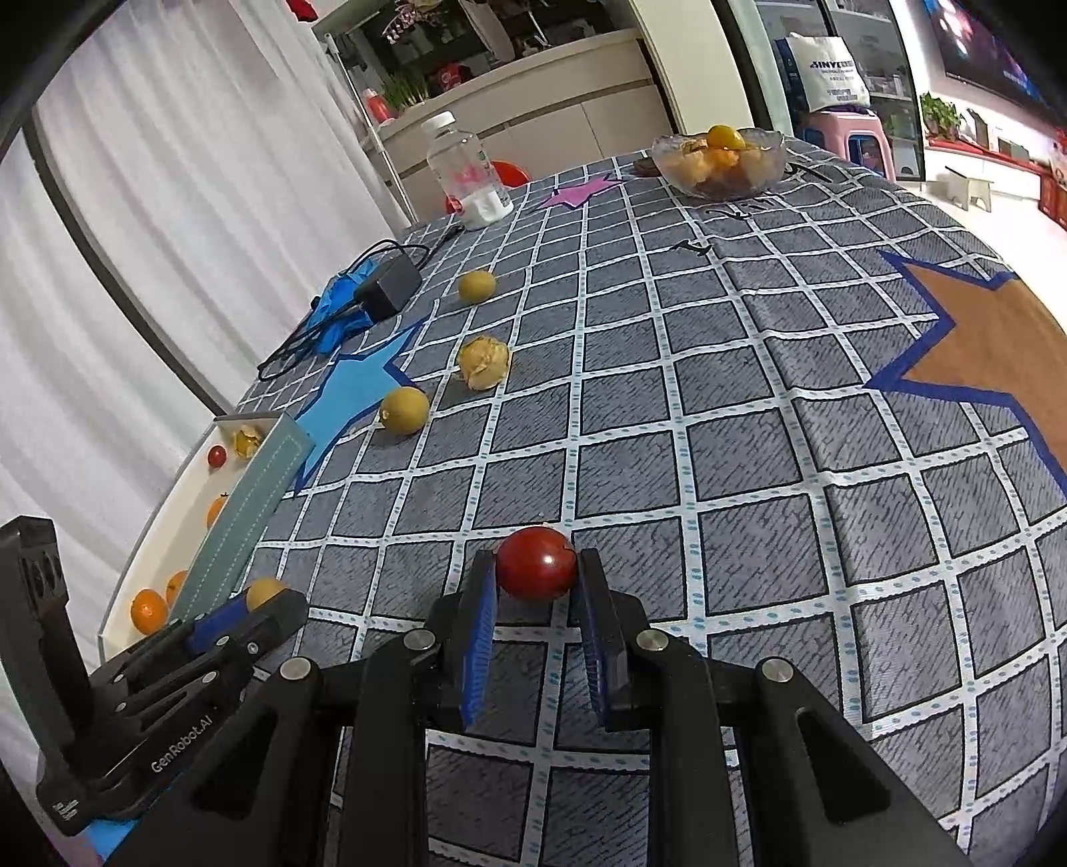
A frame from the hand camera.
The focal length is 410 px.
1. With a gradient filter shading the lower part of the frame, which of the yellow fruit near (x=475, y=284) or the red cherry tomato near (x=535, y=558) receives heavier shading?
the red cherry tomato
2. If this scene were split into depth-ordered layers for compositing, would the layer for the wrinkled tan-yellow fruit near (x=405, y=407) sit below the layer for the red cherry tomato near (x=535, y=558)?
yes
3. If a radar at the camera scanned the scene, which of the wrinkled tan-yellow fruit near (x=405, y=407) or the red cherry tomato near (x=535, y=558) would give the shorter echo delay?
the red cherry tomato
